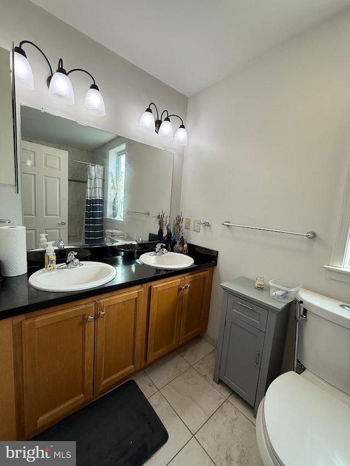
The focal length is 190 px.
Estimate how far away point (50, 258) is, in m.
1.188
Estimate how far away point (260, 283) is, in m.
1.379
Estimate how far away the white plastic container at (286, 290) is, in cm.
123.0
